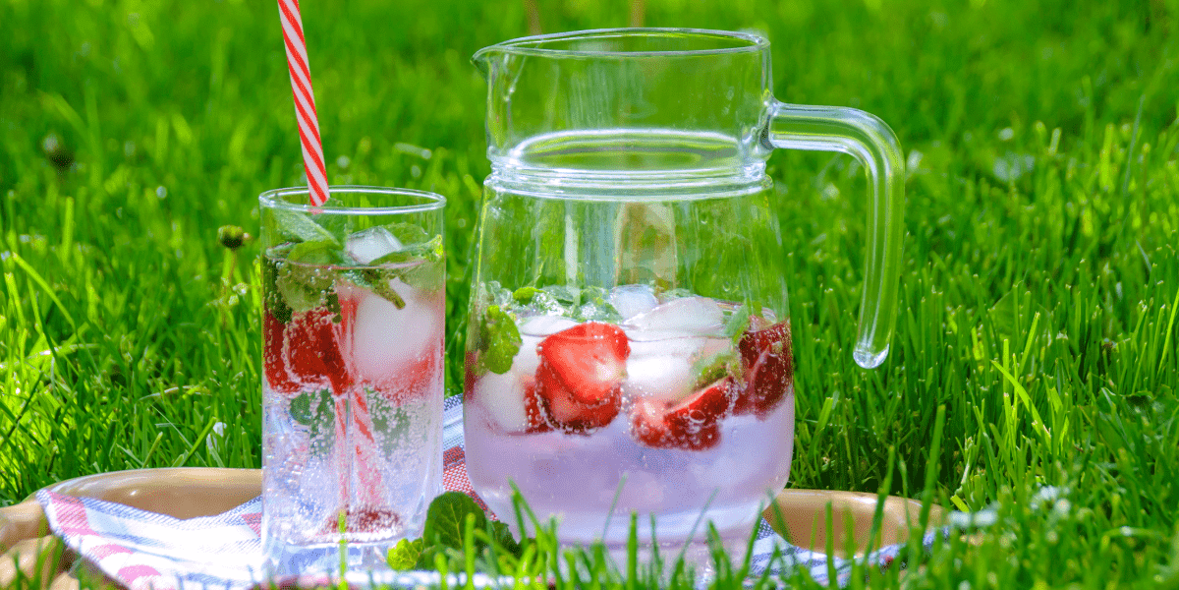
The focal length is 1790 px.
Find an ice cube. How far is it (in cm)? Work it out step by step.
Location: (517, 377)
Endpoints: (493, 419), (549, 317)
Size in the image = √((549 - 493)² + (419 - 317)²) = 116 px
Physical size ≈ 4.5 cm
Depth = focal length · physical size / size in the image = 1790 · 4.5 / 116 = 69.4 cm
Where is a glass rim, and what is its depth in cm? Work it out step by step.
Location: (627, 31)
Endpoints: (472, 58), (768, 41)
Size in the image = √((768 - 472)² + (58 - 41)²) = 296 px
Physical size ≈ 12.0 cm
Depth = focal length · physical size / size in the image = 1790 · 12.0 / 296 = 72.6 cm
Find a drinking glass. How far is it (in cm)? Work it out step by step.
Location: (350, 374)
Endpoints: (336, 568), (361, 187)
Size in the image = √((361 - 336)² + (568 - 187)²) = 382 px
Physical size ≈ 14.9 cm
Depth = focal length · physical size / size in the image = 1790 · 14.9 / 382 = 69.8 cm
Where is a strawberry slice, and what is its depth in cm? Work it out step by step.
Location: (582, 376)
Endpoints: (565, 431), (597, 323)
Size in the image = √((597 - 565)² + (431 - 323)²) = 113 px
Physical size ≈ 4.3 cm
Depth = focal length · physical size / size in the image = 1790 · 4.3 / 113 = 68.1 cm
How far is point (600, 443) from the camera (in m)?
0.67
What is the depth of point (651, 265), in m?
0.69
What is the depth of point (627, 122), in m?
0.69
